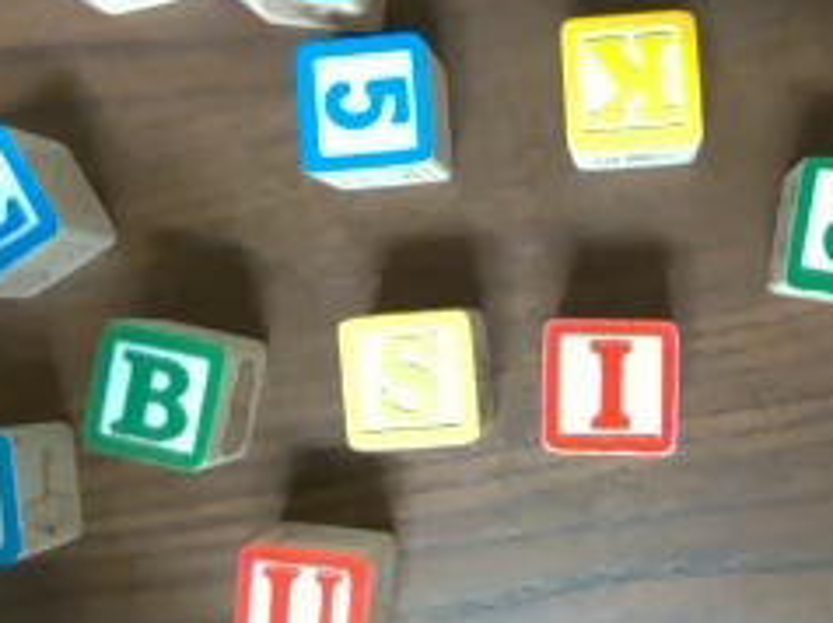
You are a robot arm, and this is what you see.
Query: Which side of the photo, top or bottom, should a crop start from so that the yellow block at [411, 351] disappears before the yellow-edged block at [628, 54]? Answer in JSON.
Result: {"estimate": "bottom"}
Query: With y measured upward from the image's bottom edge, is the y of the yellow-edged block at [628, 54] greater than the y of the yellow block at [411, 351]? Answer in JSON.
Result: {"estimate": "yes"}
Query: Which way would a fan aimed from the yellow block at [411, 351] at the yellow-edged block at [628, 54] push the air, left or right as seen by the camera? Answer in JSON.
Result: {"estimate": "right"}
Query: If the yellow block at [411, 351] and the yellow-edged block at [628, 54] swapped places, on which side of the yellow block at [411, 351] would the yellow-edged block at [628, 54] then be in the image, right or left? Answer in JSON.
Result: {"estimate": "left"}
